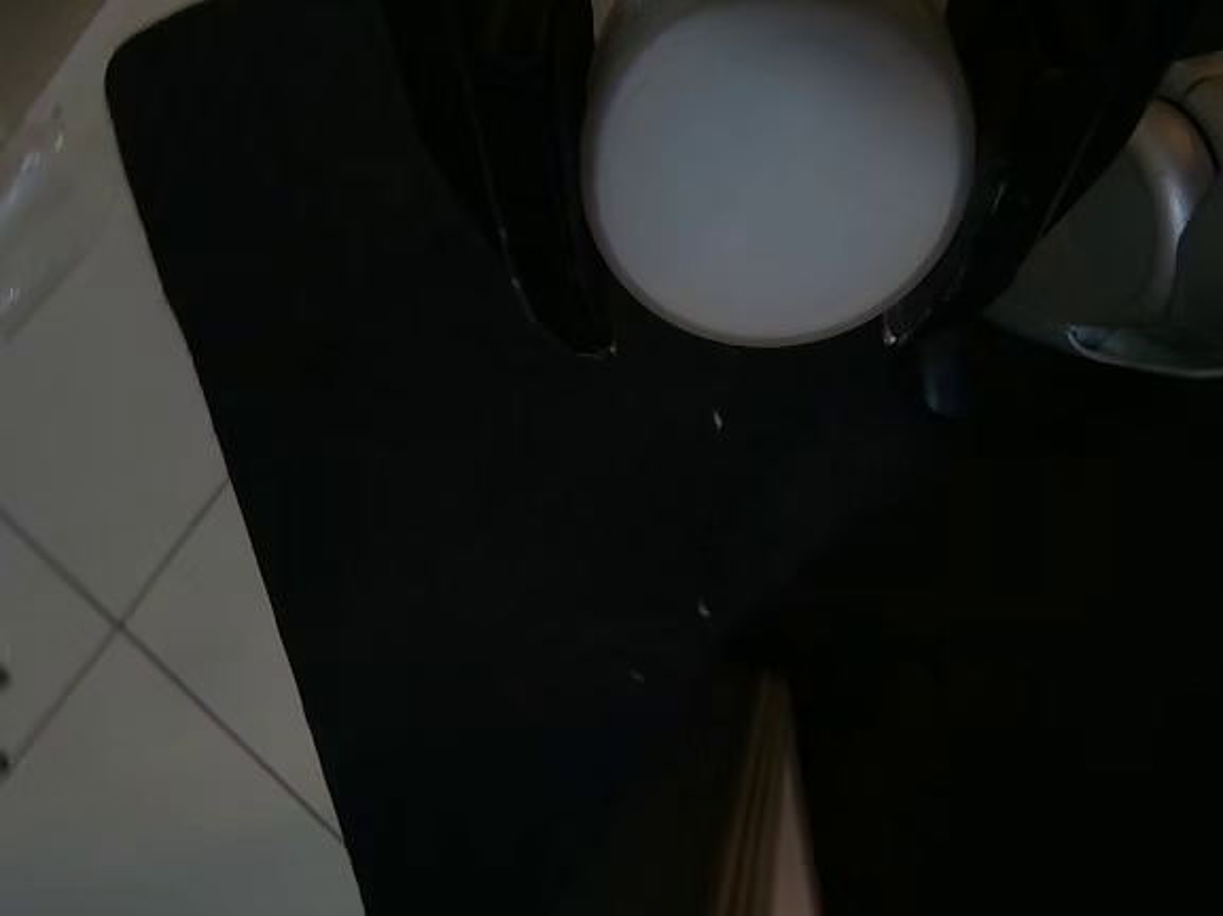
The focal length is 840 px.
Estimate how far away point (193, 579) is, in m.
0.666
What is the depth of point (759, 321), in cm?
8.4
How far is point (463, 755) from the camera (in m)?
0.604
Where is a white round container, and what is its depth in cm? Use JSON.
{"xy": [776, 160], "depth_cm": 7.5}
